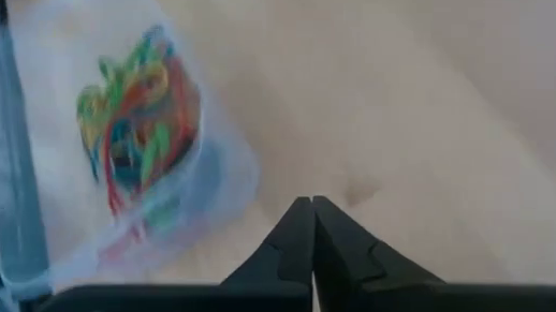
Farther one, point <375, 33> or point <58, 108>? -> point <58, 108>
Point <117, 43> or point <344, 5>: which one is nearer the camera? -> point <344, 5>
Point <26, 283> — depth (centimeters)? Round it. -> 27
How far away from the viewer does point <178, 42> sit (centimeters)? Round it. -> 29
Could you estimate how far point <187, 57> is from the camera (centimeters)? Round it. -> 28
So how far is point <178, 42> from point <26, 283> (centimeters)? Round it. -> 23
